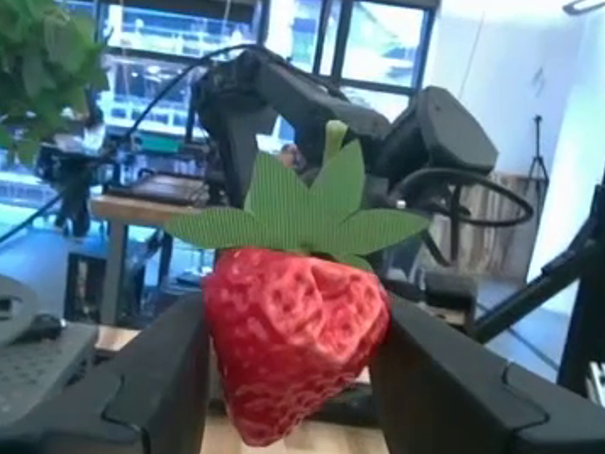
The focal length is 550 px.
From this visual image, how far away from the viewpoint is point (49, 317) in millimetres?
390

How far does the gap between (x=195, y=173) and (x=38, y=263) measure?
1642 millimetres

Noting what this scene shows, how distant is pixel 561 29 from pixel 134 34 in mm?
3336

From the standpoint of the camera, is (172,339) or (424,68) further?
(424,68)

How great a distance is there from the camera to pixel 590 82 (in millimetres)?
4346

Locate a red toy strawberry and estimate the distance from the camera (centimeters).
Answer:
(294,336), 8.4 centimeters

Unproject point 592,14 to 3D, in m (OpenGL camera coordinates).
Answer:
(2.178, 1.615, -4.359)

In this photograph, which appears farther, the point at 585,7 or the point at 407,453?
the point at 585,7

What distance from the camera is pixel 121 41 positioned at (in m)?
4.108

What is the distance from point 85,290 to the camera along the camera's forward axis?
232.8 cm

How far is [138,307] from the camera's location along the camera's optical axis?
8.333ft

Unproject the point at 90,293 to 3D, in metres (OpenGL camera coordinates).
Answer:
(-0.929, -0.293, -2.322)

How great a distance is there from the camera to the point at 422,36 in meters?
4.536

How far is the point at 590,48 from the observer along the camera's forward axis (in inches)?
171.83

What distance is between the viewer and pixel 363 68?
4556 mm

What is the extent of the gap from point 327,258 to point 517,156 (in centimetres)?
492.9

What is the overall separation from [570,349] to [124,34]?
417.5 cm

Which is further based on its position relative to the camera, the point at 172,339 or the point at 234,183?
the point at 234,183
